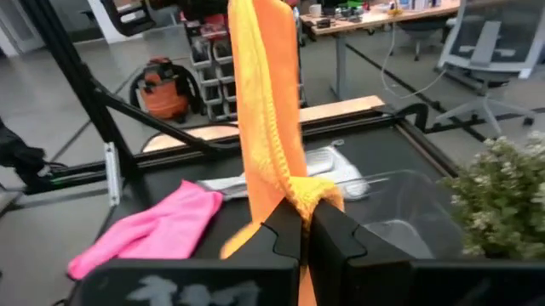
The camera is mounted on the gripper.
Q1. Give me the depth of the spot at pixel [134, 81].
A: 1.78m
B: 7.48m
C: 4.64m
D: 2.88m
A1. D

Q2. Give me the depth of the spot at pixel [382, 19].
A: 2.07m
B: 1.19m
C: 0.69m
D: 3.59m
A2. A

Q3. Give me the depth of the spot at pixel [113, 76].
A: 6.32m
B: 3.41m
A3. B

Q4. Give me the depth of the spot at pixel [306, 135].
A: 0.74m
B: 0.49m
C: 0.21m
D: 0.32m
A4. A

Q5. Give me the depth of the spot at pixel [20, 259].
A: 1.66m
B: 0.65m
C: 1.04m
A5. A

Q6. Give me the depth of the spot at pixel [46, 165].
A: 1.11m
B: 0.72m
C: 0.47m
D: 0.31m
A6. B

